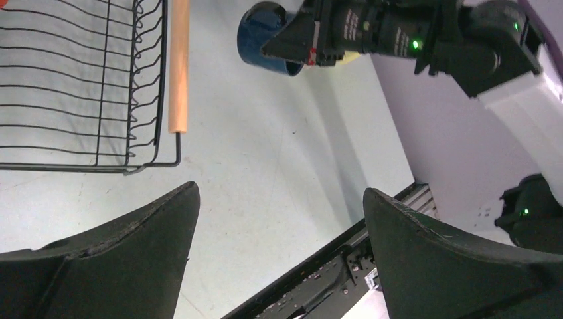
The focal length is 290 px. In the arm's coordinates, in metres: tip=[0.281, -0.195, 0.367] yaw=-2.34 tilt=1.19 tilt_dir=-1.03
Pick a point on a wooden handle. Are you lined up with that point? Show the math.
Wooden handle: pixel (178, 66)
Going straight down, the gripper lands at: (157, 217)
Error right in the picture ≈ -0.026 m (measured in the arm's xy plane; from this camera angle, the point appears right of the landing spot)
Error up in the picture ≈ 0.148 m
Picture right, in the arm's axes = (cos(yaw), sin(yaw)) = (cos(-2.34), sin(-2.34)) = (-0.696, -0.718)
Picture up, in the arm's axes = (-sin(yaw), cos(yaw)) = (0.718, -0.696)
Move = error right · picture right + error up · picture up = -0.026 · (-0.696, -0.718) + 0.148 · (0.718, -0.696) = (0.124, -0.084) m
Goal = tip + move = (0.281, -0.195) + (0.124, -0.084) = (0.405, -0.279) m
Distance to move = √(0.124² + (-0.084)²) = 0.150 m
Lined up (within 0.02 m)? 0.150 ≥ 0.02, so no
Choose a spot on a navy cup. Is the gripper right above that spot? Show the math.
Navy cup: pixel (262, 36)
Going straight down, the gripper lands at: (157, 217)
Error right in the picture ≈ 0.084 m
Error up in the picture ≈ 0.241 m
Picture right, in the arm's axes = (cos(yaw), sin(yaw)) = (cos(-2.34), sin(-2.34)) = (-0.696, -0.718)
Picture up, in the arm's axes = (-sin(yaw), cos(yaw)) = (0.718, -0.696)
Move = error right · picture right + error up · picture up = 0.084 · (-0.696, -0.718) + 0.241 · (0.718, -0.696) = (0.115, -0.228) m
Goal = tip + move = (0.281, -0.195) + (0.115, -0.228) = (0.396, -0.423) m
Distance to move = √(0.115² + (-0.228)²) = 0.255 m
Lined up (within 0.02 m)? 0.255 ≥ 0.02, so no
